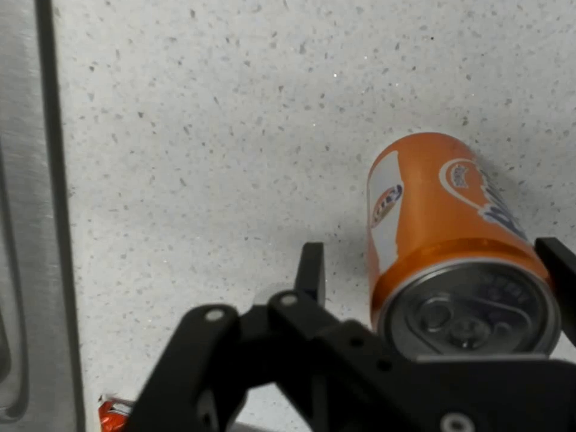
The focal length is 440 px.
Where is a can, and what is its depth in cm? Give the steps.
Position in the image: (462, 299)
Opposite edges: (368, 247), (528, 241)
Size in pixels = sqrt((528 - 368)^2 + (247 - 241)^2) = 160 px
True size ≈ 5.2 cm
Distance from the camera = focal length * true size / size in pixels = 440 * 5.2 / 160 = 14.3 cm
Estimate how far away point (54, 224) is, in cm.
23.2
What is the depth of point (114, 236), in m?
0.24
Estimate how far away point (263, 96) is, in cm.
20.0
